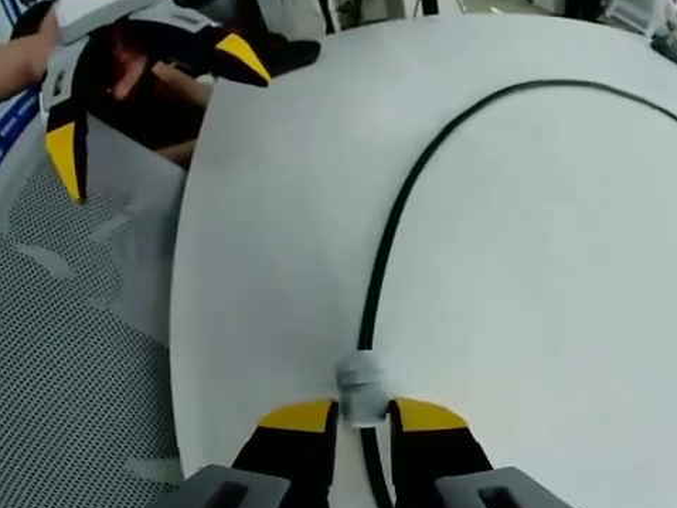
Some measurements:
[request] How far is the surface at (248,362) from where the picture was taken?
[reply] 147 mm
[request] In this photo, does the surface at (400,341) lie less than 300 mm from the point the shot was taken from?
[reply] yes
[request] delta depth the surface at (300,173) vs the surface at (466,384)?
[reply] 91 mm
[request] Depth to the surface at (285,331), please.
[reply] 151 mm
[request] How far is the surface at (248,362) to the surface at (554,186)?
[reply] 213 mm
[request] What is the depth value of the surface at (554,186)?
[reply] 153 mm
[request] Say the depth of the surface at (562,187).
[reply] 152 mm
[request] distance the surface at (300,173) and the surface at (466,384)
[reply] 170 mm
